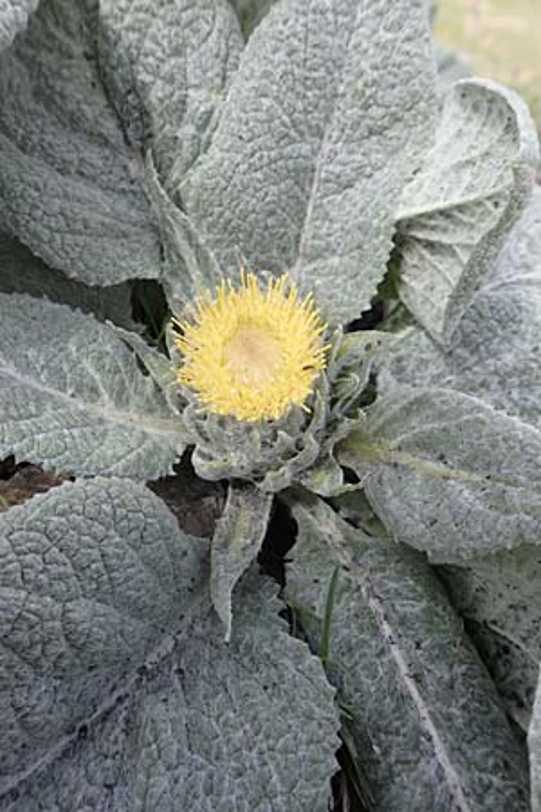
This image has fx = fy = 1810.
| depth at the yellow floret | 0.477 m. |
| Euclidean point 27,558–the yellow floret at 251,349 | 0.083 m. |
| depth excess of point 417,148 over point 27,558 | 0.072 m. |
